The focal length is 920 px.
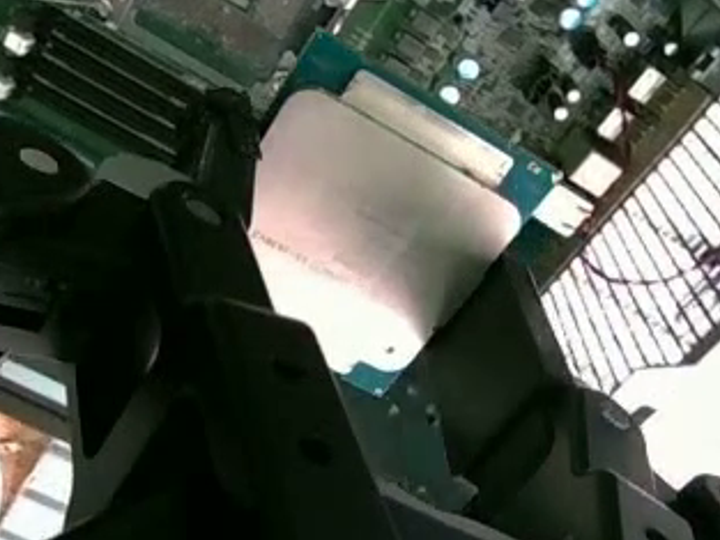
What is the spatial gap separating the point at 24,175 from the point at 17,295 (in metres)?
0.014

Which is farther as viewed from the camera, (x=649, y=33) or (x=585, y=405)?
(x=649, y=33)

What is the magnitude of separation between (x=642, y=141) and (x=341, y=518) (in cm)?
31.1

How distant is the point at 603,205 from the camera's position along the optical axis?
35.9cm

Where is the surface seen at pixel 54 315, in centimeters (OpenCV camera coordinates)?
(-3.6, 0.5, 10.5)

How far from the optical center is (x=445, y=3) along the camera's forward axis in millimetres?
348

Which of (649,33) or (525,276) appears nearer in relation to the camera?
(525,276)

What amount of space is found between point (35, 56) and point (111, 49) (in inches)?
1.17

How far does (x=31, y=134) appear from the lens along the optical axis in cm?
10.9

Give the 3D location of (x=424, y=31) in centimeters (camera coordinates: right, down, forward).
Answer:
(2.4, -9.0, 34.7)

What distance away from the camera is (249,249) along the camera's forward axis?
11.0 centimetres

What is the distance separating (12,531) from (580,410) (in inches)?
18.56

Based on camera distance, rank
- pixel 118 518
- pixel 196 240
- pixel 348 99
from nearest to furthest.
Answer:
1. pixel 118 518
2. pixel 196 240
3. pixel 348 99

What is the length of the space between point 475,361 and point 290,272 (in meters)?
0.034

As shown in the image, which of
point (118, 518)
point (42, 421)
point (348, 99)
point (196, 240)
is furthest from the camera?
point (42, 421)

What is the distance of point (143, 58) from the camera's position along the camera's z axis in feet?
1.156

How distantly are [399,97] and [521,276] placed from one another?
0.119ft

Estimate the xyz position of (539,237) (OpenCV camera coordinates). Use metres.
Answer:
(0.075, -0.013, 0.389)

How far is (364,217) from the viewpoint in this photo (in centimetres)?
14.9

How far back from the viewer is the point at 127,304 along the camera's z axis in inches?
4.22

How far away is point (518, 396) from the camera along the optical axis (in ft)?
0.440

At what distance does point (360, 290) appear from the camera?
0.156 metres

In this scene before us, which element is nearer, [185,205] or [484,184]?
[185,205]
